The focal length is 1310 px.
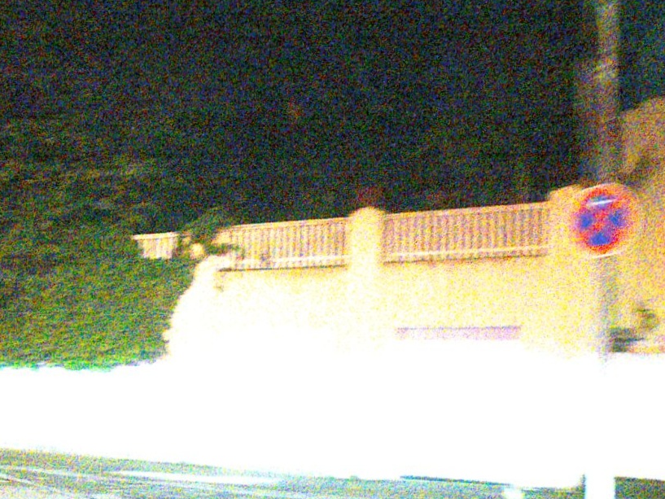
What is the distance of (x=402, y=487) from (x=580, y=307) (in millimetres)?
3557

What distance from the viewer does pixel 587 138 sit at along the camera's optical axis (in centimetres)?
2060

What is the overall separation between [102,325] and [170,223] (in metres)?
2.63

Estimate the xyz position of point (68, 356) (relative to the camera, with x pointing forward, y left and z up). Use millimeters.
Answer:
(22650, 4617, -1779)

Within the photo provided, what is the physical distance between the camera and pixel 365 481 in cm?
1907

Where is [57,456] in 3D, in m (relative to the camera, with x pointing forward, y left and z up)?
(22.88, 4.88, -3.50)

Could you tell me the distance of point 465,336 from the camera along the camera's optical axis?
19.0 metres

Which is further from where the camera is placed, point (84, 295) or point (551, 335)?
point (84, 295)

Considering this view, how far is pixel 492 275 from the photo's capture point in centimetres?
1834

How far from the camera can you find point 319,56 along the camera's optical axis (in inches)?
869

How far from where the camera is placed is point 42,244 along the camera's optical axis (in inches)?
909

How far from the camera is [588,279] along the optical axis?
17543mm

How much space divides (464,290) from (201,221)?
919 centimetres

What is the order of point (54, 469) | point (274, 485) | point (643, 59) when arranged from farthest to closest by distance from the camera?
point (643, 59), point (54, 469), point (274, 485)

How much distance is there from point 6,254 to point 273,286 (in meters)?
5.47

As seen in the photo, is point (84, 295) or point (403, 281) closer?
point (403, 281)

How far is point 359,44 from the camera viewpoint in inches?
948

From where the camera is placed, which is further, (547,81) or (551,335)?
(547,81)

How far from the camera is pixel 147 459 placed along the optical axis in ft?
71.1

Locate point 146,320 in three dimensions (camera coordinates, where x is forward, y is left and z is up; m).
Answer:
(21.85, 3.11, -1.12)

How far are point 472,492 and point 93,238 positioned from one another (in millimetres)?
9004

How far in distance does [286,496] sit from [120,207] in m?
8.88

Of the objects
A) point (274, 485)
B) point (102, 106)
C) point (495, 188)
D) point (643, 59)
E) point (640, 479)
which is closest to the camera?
point (640, 479)
